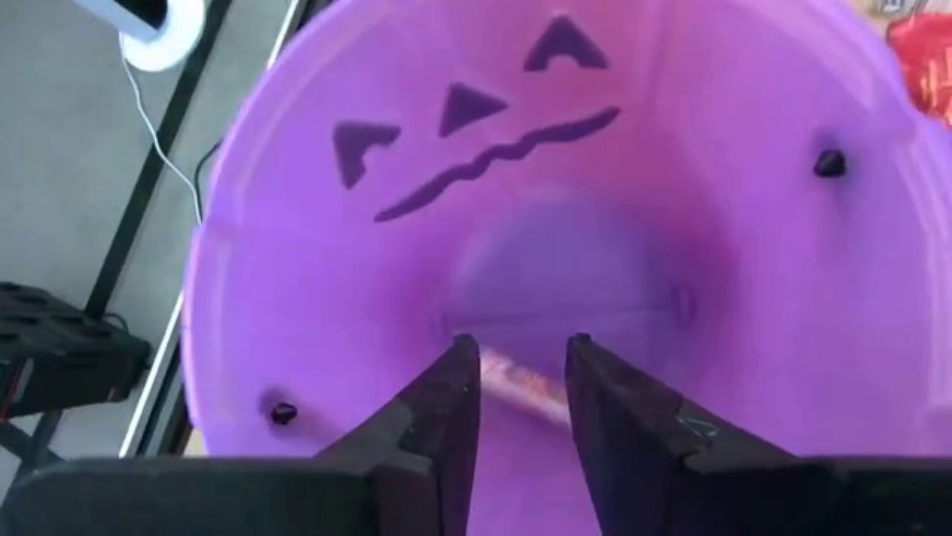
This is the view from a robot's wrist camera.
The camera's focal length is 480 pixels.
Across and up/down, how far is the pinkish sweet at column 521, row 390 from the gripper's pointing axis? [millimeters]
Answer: Right by 8 mm, then down by 70 mm.
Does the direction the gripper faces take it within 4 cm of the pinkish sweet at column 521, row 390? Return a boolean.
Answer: False
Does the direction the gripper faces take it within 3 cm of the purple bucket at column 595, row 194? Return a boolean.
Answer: False
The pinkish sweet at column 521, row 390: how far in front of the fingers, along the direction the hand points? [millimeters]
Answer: ~91 mm.
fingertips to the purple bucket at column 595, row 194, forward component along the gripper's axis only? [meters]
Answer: ~0.121 m.
